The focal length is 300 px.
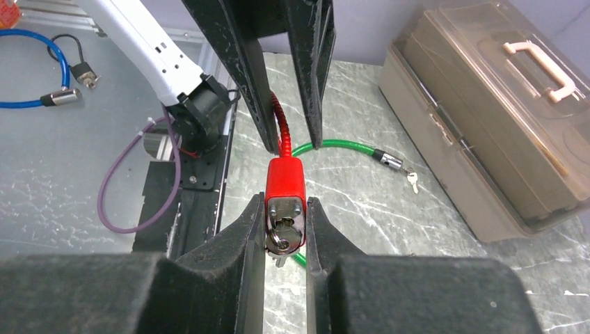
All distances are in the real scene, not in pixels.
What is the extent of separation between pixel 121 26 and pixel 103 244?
0.316m

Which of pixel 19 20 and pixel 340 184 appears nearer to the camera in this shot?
pixel 340 184

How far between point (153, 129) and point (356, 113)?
1.336 ft

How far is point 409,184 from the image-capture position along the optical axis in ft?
1.927

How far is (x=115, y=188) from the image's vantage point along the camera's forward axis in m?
0.500

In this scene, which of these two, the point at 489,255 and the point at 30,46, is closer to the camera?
the point at 489,255

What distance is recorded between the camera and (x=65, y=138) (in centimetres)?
52.9

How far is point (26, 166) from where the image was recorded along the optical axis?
0.497m

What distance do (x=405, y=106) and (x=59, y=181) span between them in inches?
25.23

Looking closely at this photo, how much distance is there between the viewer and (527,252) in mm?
555

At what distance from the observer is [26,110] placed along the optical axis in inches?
21.37

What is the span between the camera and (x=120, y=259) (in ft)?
0.109

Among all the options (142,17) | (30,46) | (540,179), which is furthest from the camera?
(30,46)

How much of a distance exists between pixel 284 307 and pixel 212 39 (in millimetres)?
418

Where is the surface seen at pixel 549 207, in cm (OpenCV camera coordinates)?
(35.4, 6.0, 42.4)

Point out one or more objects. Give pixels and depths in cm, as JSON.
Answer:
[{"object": "key", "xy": [282, 240], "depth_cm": 12.3}]

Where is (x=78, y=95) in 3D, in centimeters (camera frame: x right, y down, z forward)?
(-41.3, -13.0, 55.8)

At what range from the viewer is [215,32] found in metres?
0.141
